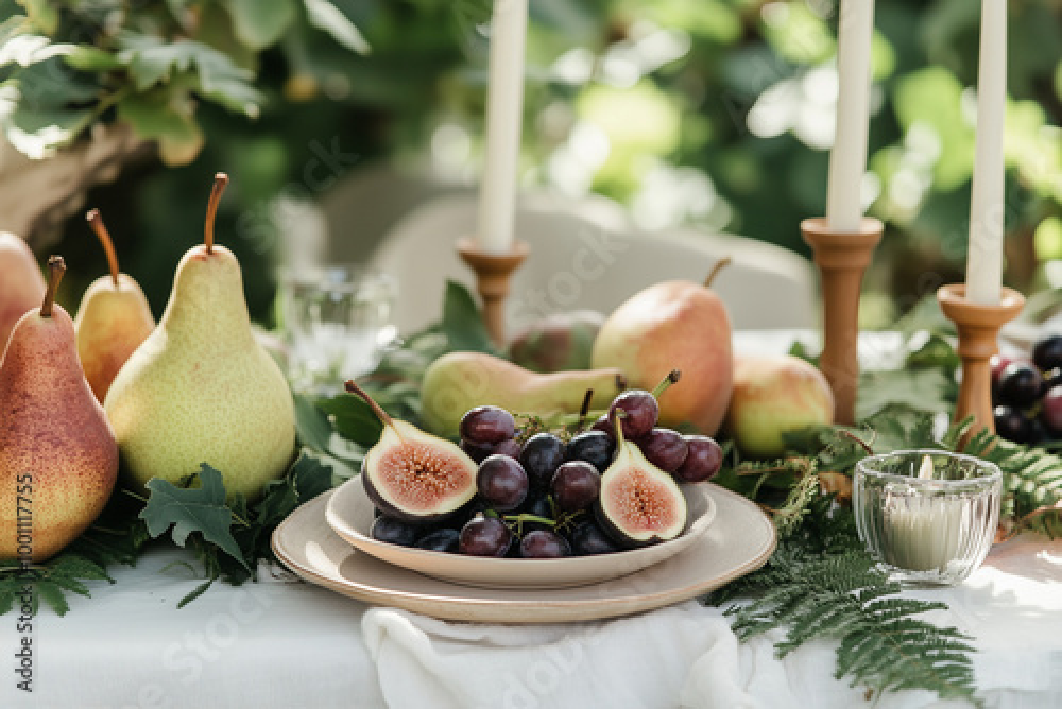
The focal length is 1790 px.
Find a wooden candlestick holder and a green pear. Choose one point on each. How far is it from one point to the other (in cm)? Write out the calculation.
Wooden candlestick holder: pixel (842, 304), depth: about 91.8 cm
Green pear: pixel (202, 383), depth: about 78.5 cm
Offset across the image: about 30.6 cm
Depth offset = 91.8 - 78.5 = 13.3 cm
Distance = sqrt(offset across the image^2 + depth offset^2) = sqrt(30.6^2 + 13.3^2) = 33.4 cm
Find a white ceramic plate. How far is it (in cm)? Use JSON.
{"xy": [574, 603], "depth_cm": 70.1}
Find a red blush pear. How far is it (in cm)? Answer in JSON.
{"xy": [674, 347], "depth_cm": 87.5}
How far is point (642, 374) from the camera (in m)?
0.879
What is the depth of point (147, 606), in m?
0.742
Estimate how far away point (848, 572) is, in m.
0.747
